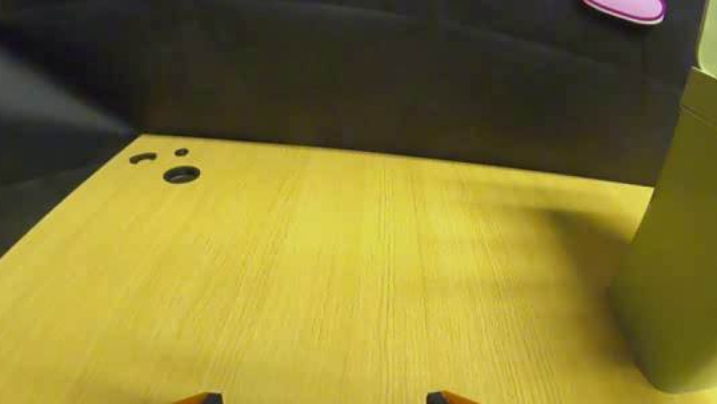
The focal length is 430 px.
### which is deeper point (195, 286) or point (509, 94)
point (509, 94)

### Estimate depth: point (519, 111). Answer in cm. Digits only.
58.1

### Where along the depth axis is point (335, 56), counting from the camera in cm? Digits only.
54.0

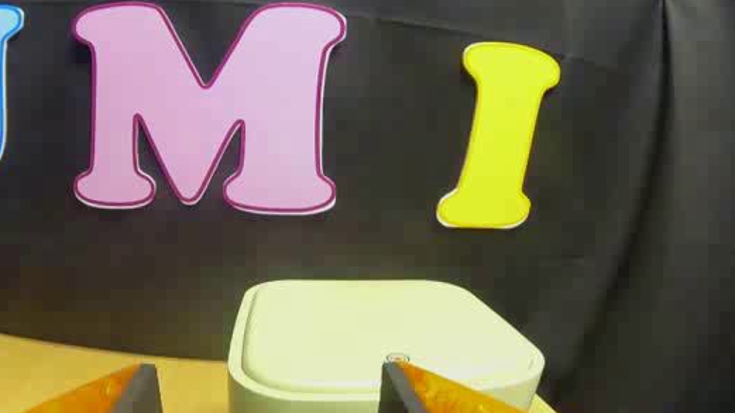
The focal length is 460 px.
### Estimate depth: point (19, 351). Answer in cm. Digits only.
59.3

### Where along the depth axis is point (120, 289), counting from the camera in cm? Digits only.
59.9

